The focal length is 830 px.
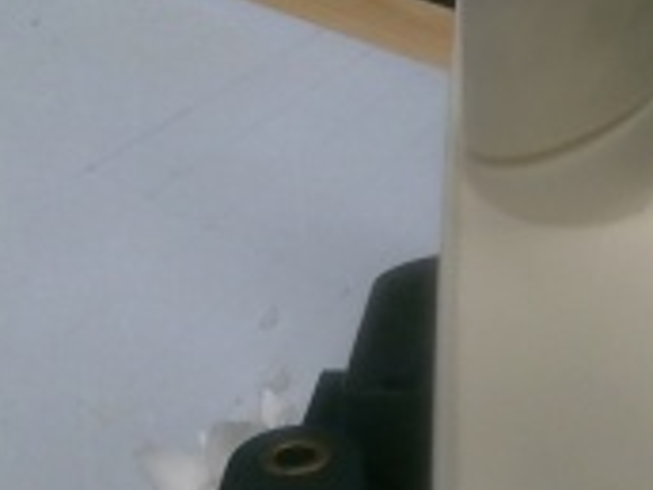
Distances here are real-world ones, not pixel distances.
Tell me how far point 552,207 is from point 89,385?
0.628 feet

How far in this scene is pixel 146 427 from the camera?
0.795 ft

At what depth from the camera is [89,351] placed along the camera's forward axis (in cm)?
26.6

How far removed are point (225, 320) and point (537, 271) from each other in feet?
0.632

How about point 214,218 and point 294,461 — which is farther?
point 214,218

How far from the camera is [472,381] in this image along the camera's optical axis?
0.080 meters

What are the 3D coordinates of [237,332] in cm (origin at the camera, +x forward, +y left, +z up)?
(27.0, 2.7, -2.8)

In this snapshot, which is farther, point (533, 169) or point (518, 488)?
point (533, 169)

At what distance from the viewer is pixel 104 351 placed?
0.266m

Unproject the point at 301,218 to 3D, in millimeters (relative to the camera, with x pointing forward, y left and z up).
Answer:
(314, 8, 9)

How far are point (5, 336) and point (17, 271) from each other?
0.100 feet

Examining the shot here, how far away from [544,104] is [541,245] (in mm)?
16

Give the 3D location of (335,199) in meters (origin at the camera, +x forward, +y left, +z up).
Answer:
(0.322, -0.005, 0.017)

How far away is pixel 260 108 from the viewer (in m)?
0.373

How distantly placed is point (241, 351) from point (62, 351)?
0.053 m

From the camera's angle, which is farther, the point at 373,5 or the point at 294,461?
the point at 373,5

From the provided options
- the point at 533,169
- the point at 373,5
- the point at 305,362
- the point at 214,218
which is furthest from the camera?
the point at 373,5

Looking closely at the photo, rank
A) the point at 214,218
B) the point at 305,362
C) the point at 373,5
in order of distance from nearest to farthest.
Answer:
the point at 305,362, the point at 214,218, the point at 373,5

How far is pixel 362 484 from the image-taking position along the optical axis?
69mm

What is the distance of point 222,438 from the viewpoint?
0.235m

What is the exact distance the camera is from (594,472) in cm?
7.0

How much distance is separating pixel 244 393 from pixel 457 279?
169mm

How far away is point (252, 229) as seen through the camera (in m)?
0.310
